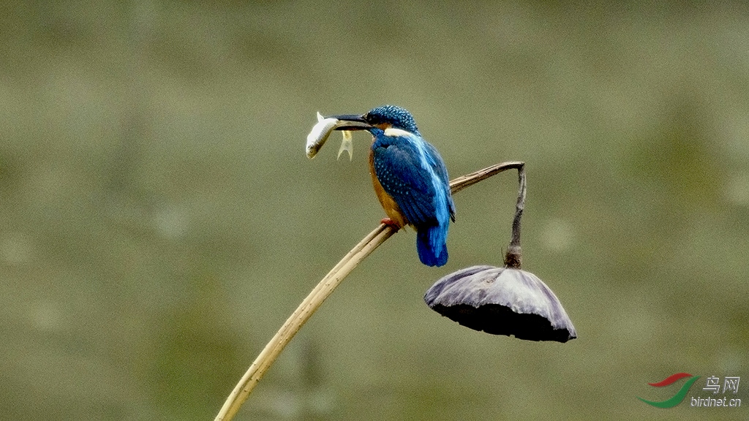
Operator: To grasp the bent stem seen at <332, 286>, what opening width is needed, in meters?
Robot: 0.009
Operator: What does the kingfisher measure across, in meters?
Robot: 0.059
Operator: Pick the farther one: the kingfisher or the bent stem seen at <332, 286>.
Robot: kingfisher
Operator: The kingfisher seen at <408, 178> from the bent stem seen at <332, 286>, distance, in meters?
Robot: 0.188
